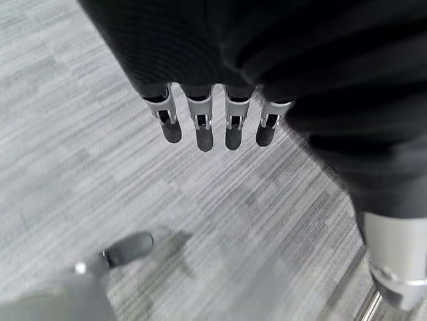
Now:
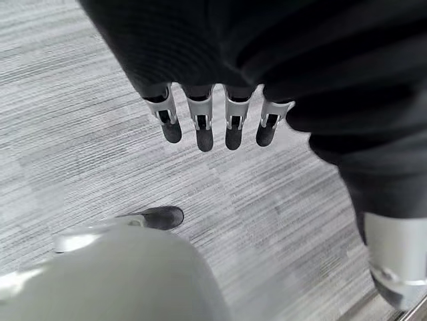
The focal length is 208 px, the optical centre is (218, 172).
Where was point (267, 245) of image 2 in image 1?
[247, 240]
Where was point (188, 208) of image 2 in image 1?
[156, 229]
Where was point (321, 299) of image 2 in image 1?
[313, 275]
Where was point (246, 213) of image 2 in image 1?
[217, 215]
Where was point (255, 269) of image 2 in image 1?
[241, 267]
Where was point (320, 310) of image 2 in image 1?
[316, 286]
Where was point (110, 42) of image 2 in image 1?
on the gripper
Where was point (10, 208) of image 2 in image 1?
out of view
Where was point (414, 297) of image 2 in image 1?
on the gripper
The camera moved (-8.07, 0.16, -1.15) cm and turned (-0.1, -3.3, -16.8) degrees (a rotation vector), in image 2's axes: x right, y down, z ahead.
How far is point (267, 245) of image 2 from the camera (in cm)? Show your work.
Match in image 1: (247, 240)
Lens distortion: small
With the camera's turn undone = (247, 240) rotated by (0.1, 3.3, 16.8) degrees = (238, 247)
Disparity in x = 238 - 267 = -29 px
Pixels from centre = 238 - 218 = 20 px
Depth = (focal length * move right - pixels from centre * move ahead) / disparity = (208 * (-8.07) - 20 * (-1.15)) / (-29) = (-1678.56 - (-23)) / (-29) = -1655.56 / (-29) = 57.1 cm
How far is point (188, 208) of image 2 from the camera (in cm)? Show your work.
Match in image 1: (156, 229)
Lens distortion: small
With the camera's turn undone = (156, 229) rotated by (0.1, 3.3, 16.8) degrees = (155, 209)
Disparity in x = 155 - 188 = -33 px
Pixels from centre = 155 - 218 = -63 px
Depth = (focal length * move right - pixels from centre * move ahead) / disparity = (208 * (-8.07) - (-63) * (-1.15)) / (-33) = (-1678.56 - 72.45) / (-33) = -1751.01 / (-33) = 53.1 cm
